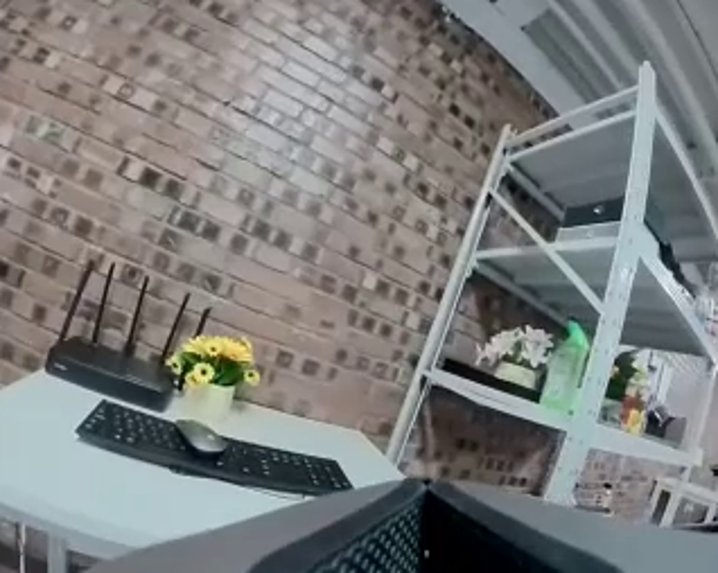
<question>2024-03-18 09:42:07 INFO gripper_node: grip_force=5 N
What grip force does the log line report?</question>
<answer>The log line reports a grip force of 5 N.</answer>
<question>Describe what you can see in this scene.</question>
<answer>A white table holds a black router with several antennas, a pot of yellow flowers, a black keyboard and a grey mouse. To the right is a pale metal shelving unit with white flowers, a green spray bottle and other items on it. A brick-patterned wall is behind them, and a dark object with a mesh-like surface is at the bottom of the view.</answer>
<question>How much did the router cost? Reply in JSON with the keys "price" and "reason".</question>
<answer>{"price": null, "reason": "The photo doesn't show what the router cost."}</answer>
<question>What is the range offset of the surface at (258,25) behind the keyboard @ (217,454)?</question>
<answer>roughly 0.441m</answer>
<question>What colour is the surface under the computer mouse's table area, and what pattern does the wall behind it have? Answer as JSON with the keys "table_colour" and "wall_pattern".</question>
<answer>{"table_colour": "white", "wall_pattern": "brick"}</answer>
